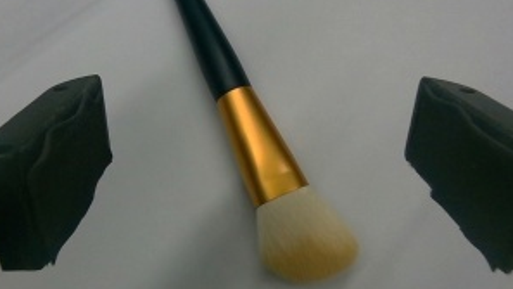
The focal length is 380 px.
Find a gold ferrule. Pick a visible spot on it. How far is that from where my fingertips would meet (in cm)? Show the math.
Where the fingertips would meet: pixel (266, 119), depth ≈ 11.2 cm
Gold ferrule: pixel (272, 175), depth ≈ 14.7 cm
Ahead = object depth − fingertip depth = 14.7 − 11.2 = 3.5 cm
Right of the fingertips ≈ 0.5 cm
Down from the fingertips ≈ 2.3 cm
Total distance = √(ahead² + right² + down²) = √(3.5² + 0.5² + 2.3²) = 4.2 cm
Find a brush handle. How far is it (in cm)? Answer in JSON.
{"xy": [221, 68], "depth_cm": 16.4}
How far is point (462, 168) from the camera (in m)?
0.079
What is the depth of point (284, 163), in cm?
14.9
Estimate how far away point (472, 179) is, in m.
0.077
